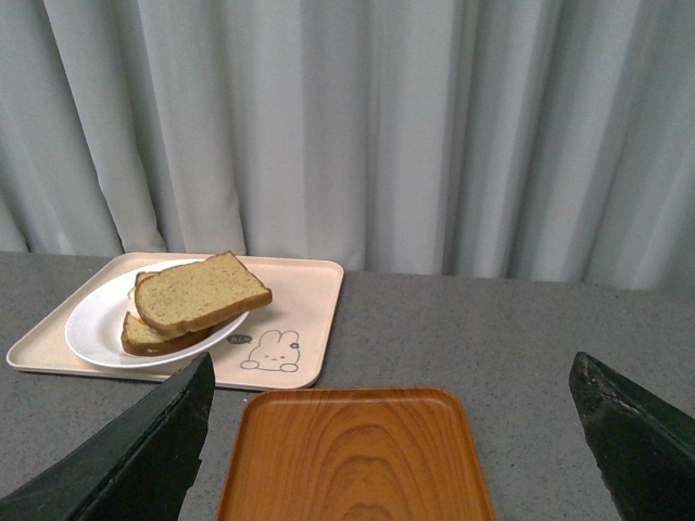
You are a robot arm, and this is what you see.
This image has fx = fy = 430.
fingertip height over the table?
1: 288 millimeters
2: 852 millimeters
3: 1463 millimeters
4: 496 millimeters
1
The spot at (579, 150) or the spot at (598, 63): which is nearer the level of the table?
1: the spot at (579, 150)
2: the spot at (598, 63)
1
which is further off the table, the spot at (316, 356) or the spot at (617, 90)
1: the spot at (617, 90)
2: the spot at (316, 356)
1
